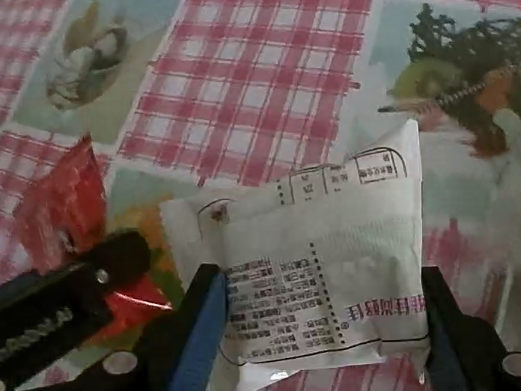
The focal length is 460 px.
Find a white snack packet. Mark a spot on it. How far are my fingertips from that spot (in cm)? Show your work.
Where the fingertips would meet: pixel (317, 280), depth ≈ 12.9 cm
White snack packet: pixel (320, 264), depth ≈ 11.3 cm
Forward = object depth − fingertip depth = 11.3 − 12.9 = -1.6 cm
Right of the fingertips ≈ 0.1 cm
Down from the fingertips ≈ -0.9 cm
Distance = √(forward² + right² + down²) = √((-1.6)² + 0.1² + (-0.9)²) = 1.8 cm
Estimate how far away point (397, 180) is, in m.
0.11
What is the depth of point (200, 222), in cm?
13.7
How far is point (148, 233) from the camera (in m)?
0.22
